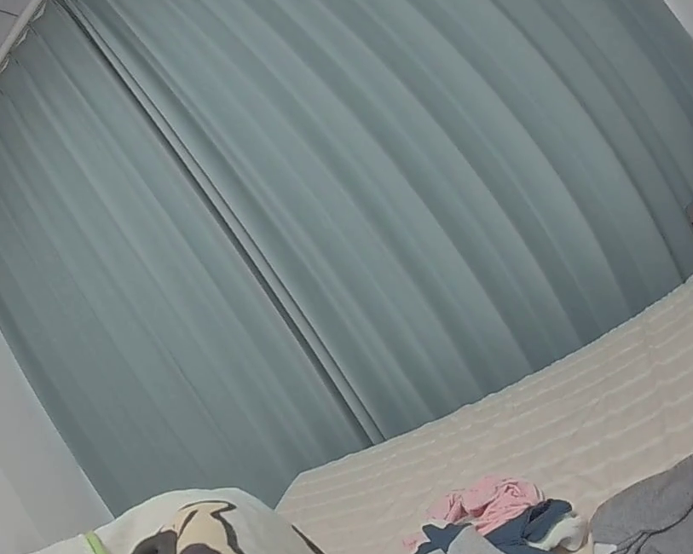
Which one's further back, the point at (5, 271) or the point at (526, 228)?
The point at (5, 271) lies farther out.

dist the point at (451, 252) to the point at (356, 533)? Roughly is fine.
They're about 1.0 m apart.

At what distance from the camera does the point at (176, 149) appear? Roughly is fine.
Roughly 1.7 m.

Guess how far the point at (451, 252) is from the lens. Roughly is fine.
Roughly 1.6 m.

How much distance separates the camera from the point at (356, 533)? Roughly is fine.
Approximately 1.0 m.

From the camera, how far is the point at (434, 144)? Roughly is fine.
Estimated at 1.5 m.

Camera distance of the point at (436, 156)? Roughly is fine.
Close to 1.5 m.

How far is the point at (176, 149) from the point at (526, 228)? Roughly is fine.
Roughly 1.3 m.

